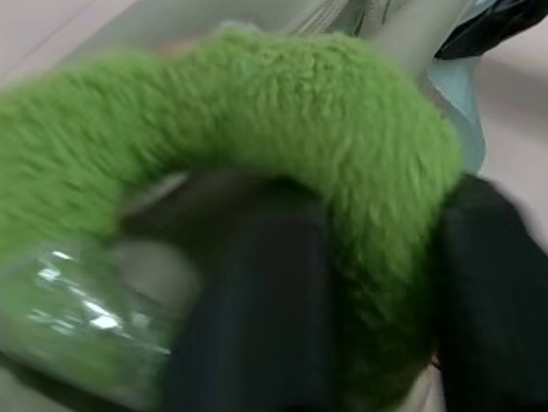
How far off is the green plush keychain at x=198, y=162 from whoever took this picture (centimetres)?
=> 9.4 cm
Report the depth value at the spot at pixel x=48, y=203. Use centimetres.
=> 9.0 cm
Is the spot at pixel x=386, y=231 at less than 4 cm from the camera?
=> No
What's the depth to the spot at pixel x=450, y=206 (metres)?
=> 0.082 m
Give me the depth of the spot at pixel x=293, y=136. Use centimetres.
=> 8.6 cm
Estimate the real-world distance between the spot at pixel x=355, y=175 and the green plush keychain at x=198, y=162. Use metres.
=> 0.023 m
